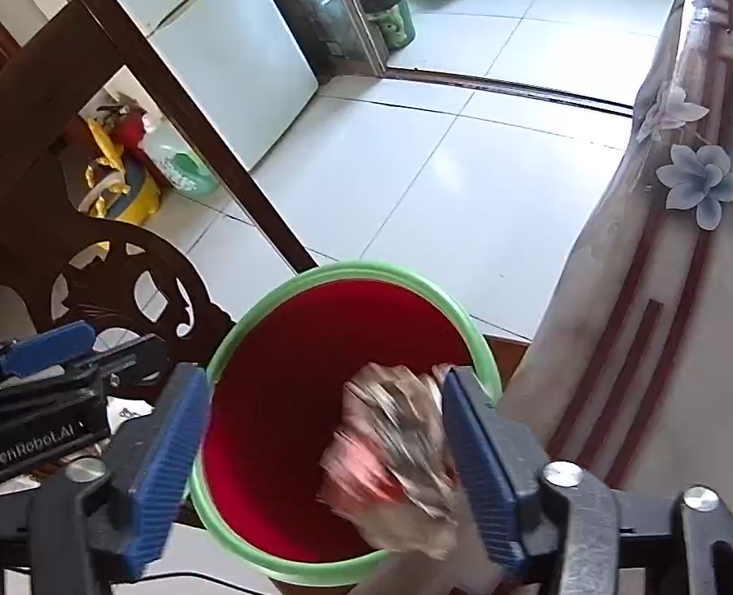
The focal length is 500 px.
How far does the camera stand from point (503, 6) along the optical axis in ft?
5.37

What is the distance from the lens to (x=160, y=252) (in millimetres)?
447

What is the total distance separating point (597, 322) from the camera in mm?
232

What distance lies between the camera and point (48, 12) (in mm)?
1188

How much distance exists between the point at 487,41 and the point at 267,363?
5.099 ft

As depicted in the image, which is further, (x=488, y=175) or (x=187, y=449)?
(x=488, y=175)

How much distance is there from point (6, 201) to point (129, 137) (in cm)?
137.4

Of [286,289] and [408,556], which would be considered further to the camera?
[286,289]

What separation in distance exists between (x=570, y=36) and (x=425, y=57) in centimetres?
53.5

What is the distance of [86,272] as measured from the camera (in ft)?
1.29

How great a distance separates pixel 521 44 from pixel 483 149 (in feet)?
1.72

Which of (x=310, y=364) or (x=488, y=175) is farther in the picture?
(x=488, y=175)

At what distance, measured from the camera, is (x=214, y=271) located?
144.1 centimetres

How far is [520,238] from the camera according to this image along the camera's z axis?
113.7cm

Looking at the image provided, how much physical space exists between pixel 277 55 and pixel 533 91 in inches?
33.42

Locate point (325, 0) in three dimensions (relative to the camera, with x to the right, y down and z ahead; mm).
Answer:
(-123, -1010, 1475)

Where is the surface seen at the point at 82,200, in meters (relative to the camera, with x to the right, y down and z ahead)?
(-1.058, -0.346, 1.613)

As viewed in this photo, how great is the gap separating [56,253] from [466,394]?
1.304 ft

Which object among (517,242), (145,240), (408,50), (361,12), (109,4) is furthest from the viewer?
(408,50)

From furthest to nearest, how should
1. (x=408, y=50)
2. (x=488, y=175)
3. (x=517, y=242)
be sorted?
(x=408, y=50) > (x=488, y=175) > (x=517, y=242)

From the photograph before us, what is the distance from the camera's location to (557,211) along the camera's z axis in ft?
3.71

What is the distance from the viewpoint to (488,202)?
48.02 inches

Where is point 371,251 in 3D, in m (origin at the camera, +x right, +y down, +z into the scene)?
(0.013, -0.119, 1.278)
